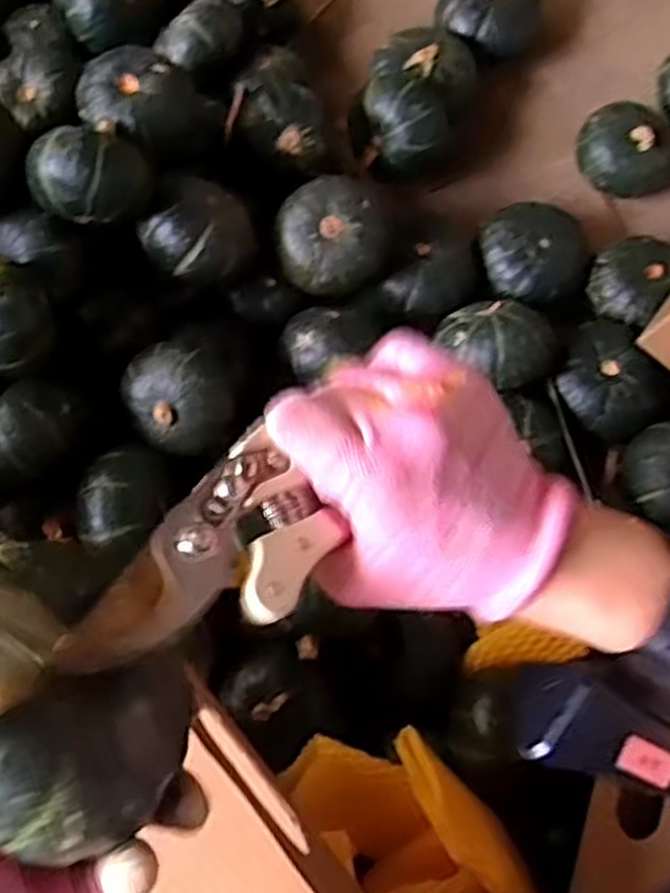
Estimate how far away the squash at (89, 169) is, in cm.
57.0
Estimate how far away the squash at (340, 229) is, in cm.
63.6
